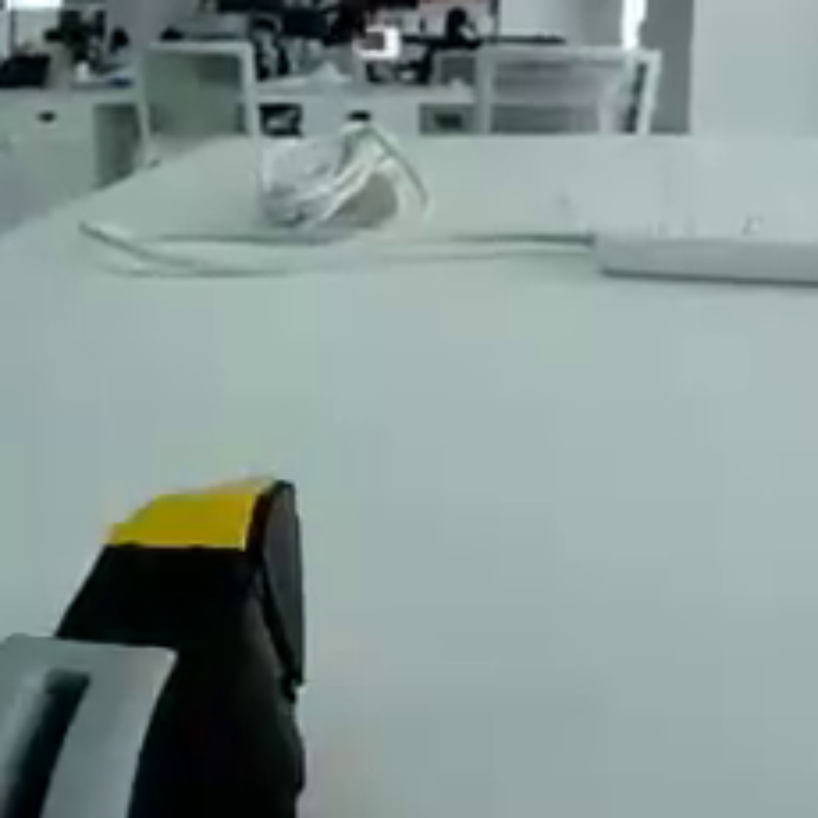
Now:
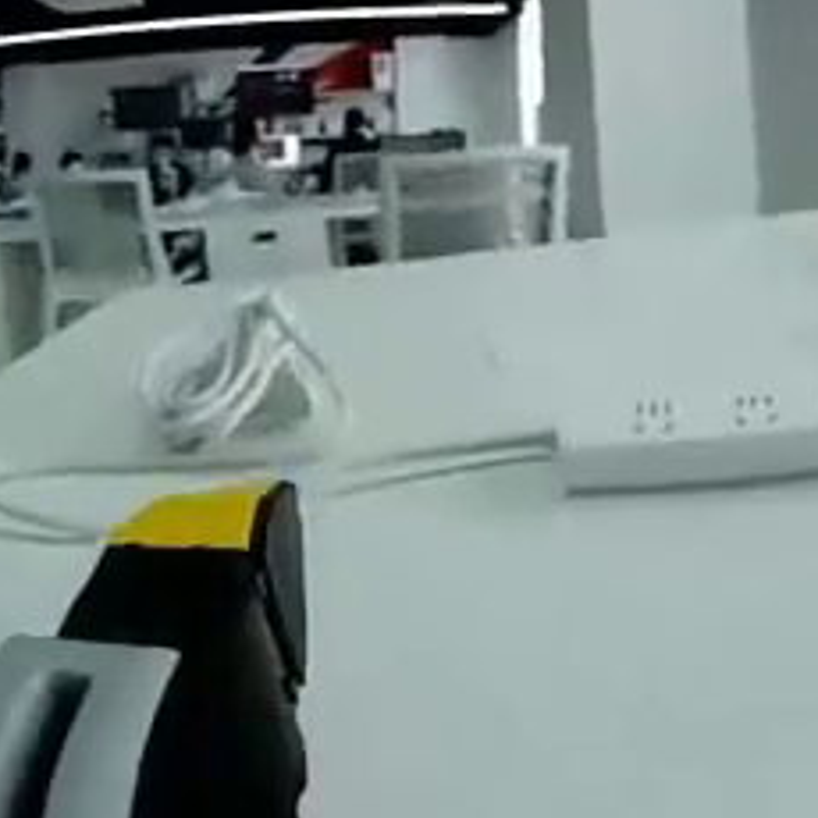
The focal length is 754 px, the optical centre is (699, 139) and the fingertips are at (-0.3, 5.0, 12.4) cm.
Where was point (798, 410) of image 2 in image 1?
[794, 231]
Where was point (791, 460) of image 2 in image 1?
[786, 270]
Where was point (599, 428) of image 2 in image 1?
[630, 226]
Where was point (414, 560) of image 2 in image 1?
[468, 312]
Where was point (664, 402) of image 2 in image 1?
[689, 209]
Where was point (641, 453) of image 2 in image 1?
[665, 249]
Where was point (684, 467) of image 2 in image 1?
[696, 262]
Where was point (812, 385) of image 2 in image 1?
[808, 215]
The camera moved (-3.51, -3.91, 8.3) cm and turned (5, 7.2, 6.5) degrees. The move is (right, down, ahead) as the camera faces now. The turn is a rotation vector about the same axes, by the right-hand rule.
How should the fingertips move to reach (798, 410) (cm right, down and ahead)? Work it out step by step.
Match in image 1: (794, 231)
Lens distortion: too large to triangulate
Estimated depth ~ 31.3 cm
Right of the camera ~ 4.3 cm
Down from the camera ~ 11.8 cm
From the fingertips = (right, down, depth) - fingertips = (4.3, 11.8, 31.3) - (-0.3, 5.0, 12.4) = (4.6, 6.8, 18.9) cm
Between the fingers? no
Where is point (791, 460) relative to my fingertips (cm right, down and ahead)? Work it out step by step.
Match in image 1: (786, 270)
Lens distortion: too large to triangulate
Estimated depth ~ 29.8 cm
Right of the camera ~ 3.9 cm
Down from the camera ~ 13.6 cm
From the fingertips = (right, down, depth) - fingertips = (3.9, 13.6, 29.8) - (-0.3, 5.0, 12.4) = (4.2, 8.6, 17.4) cm
Between the fingers? no
